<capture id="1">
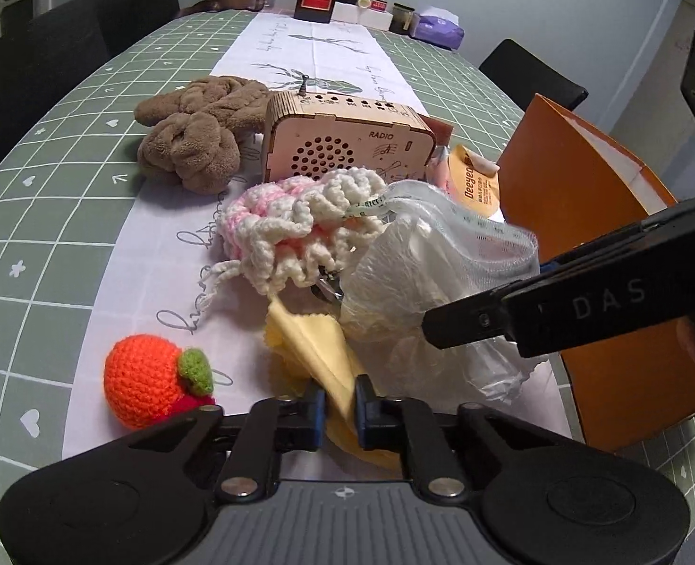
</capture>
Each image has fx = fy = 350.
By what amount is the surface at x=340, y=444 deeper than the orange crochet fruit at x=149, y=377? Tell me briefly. Roughly 20 millimetres farther from the camera.
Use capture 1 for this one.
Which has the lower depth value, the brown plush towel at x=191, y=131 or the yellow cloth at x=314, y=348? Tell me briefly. It's the yellow cloth.
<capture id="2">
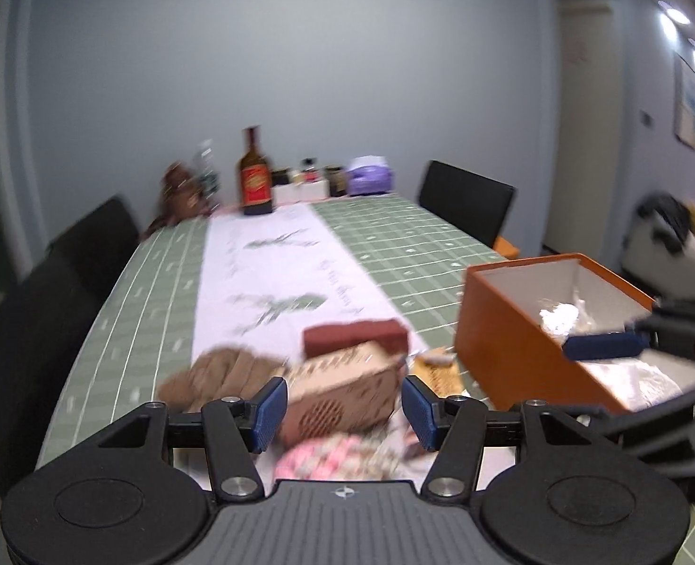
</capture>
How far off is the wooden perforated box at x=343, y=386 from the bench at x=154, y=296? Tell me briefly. The distance is about 438 millimetres.
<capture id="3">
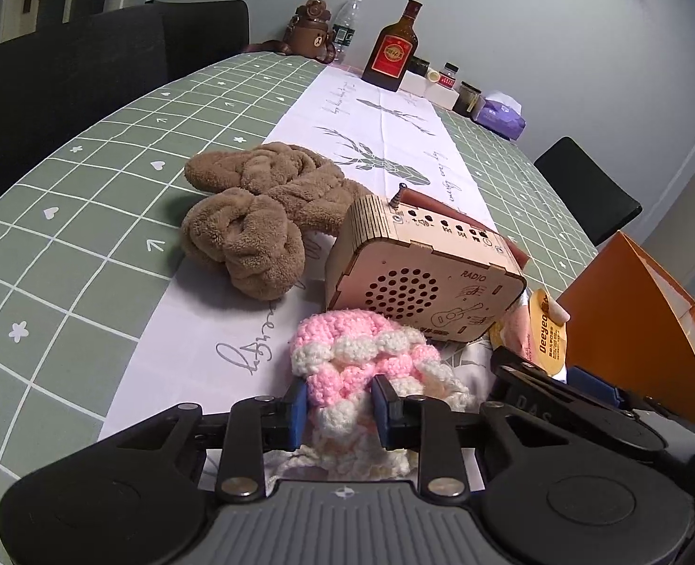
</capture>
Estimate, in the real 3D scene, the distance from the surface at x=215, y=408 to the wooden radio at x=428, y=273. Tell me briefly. Around 129 millimetres, point to point.
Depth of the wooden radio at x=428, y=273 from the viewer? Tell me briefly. The depth is 187 millimetres.
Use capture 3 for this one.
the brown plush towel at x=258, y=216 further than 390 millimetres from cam No
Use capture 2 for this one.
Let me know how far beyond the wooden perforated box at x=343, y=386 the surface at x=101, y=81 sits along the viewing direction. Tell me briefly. The gap is 480 millimetres.
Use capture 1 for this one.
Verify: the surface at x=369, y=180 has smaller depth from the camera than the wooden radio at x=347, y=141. Yes
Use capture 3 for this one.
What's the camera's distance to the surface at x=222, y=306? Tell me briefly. Roughly 195 millimetres from the viewpoint.
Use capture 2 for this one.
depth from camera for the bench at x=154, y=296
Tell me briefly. 551 millimetres.
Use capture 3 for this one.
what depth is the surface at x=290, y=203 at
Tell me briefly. That's 204 millimetres.
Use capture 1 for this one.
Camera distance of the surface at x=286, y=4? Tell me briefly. Roughly 770 millimetres from the viewpoint.
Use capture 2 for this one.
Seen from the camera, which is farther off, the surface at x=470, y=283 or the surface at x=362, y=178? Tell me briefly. The surface at x=362, y=178, by depth.
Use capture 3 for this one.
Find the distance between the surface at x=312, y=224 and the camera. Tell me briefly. Close to 210 millimetres.
